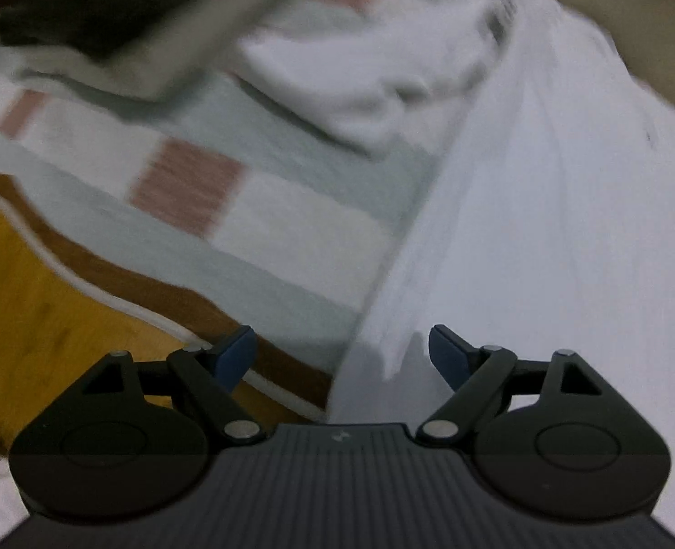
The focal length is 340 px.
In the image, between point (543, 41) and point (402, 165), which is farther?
point (543, 41)

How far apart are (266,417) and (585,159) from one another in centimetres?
32.2

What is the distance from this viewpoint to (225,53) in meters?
0.215

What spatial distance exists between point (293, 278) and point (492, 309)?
0.118 m

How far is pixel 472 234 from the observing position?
20.1 centimetres

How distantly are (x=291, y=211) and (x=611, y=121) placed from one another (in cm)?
36.3

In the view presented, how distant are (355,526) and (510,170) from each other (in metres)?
0.243

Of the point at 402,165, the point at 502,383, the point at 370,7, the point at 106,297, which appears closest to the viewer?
the point at 502,383

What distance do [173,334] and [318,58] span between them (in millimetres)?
203

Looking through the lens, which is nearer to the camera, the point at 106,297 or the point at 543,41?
the point at 106,297

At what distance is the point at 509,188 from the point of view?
0.702 ft

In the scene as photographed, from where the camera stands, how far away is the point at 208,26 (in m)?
0.186

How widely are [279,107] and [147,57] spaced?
10.2 centimetres

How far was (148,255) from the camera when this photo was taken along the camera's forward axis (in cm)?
17.7

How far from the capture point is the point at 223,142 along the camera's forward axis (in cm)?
19.8

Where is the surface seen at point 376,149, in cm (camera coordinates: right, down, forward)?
(2.4, -7.8, 20.3)

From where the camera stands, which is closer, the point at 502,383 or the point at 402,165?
the point at 502,383

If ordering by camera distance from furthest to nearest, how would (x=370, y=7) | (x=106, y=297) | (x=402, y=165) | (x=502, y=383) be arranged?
(x=370, y=7) → (x=402, y=165) → (x=106, y=297) → (x=502, y=383)

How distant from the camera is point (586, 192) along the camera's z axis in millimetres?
227

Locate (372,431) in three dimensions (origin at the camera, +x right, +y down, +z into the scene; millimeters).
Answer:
(7, 32, 64)

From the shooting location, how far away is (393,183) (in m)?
0.203

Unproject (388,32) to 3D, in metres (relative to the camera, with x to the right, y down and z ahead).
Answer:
(0.043, -0.208, 0.241)

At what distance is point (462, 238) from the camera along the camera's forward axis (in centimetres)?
19.9
